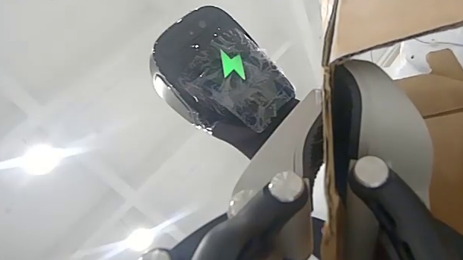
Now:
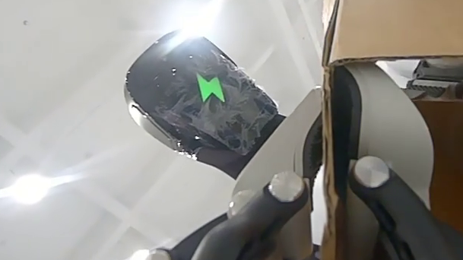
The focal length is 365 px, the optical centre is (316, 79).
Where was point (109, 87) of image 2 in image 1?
[125, 67]
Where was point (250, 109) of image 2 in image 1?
[269, 89]
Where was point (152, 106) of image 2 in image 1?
[175, 77]
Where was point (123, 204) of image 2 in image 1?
[128, 183]
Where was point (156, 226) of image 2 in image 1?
[158, 208]
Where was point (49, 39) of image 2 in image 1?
[72, 15]
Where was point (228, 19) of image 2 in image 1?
[248, 11]
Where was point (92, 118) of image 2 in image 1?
[106, 96]
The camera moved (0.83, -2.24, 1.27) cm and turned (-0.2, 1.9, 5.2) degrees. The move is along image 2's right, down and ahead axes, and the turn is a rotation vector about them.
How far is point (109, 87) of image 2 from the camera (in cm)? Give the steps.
In image 1: (125, 67)
Lens distortion: too large to triangulate
Estimated depth ≈ 313.2 cm
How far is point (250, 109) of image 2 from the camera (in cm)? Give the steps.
In image 1: (269, 89)
Lens distortion: small
With the camera's turn undone = (269, 89) rotated by (0.2, -1.9, -5.2) degrees = (258, 93)
Shift in y = 93 − 109 = -16 px
Pixels from centre = 93 − 79 = 14 px
Depth = (focal length × move down − pixels from centre × move ahead) / shift = (365 × (-2.24) − 14 × 1.27) / (-16) = (-817.6 − 17.78) / (-16) = -835.38 / (-16) = 52.2 cm
